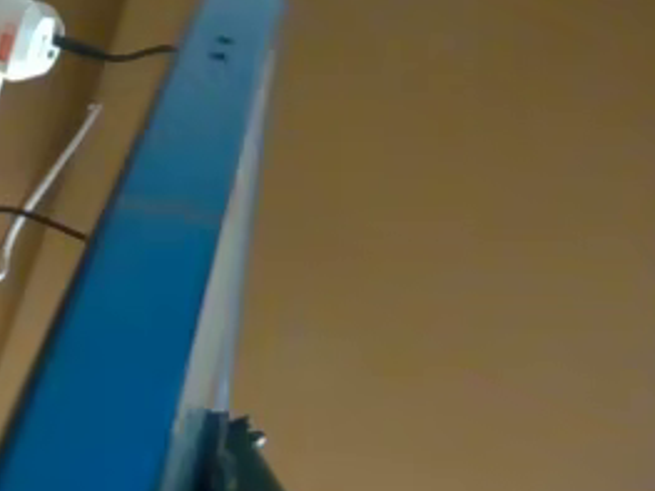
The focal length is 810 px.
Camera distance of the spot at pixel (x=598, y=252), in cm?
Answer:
89.0 cm
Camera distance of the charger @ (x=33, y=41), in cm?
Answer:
45.4 cm
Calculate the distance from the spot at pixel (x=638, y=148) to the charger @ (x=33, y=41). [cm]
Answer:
62.9 cm
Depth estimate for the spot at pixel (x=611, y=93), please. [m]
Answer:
0.860 m
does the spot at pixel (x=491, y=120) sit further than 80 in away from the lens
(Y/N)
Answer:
N
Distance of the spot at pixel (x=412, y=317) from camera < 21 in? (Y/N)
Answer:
N
